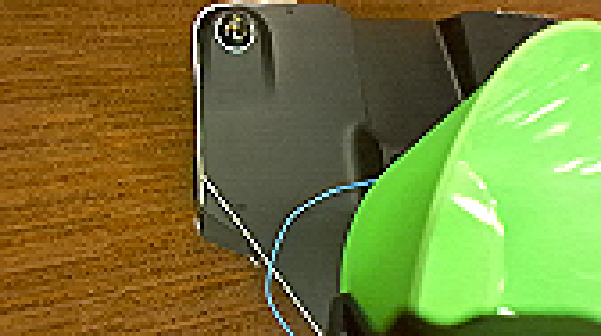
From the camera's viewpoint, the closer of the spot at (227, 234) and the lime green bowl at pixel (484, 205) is the lime green bowl at pixel (484, 205).
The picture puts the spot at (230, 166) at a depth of 39.9 centimeters.
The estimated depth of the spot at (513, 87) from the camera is 15.2 centimeters.
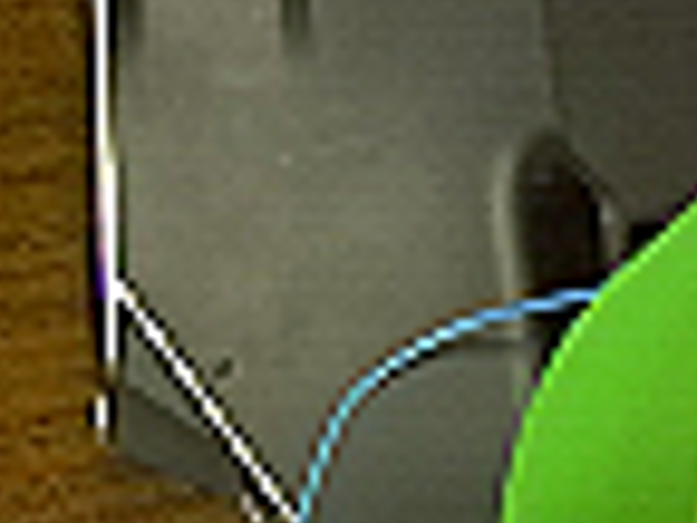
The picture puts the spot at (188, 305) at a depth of 40.5 centimeters.
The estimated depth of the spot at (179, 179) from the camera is 42.0 centimeters.
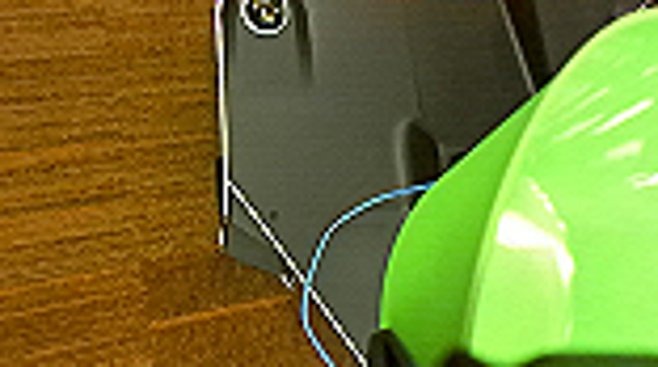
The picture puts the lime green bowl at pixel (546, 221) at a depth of 17.4 centimeters.
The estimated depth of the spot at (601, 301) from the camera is 17.4 centimeters.
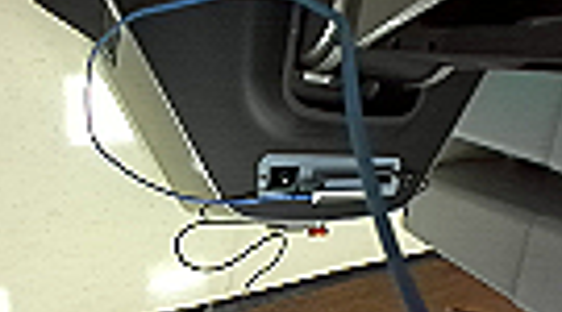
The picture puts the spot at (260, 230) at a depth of 87.8 centimeters.
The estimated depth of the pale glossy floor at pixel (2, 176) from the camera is 60.4 centimeters.
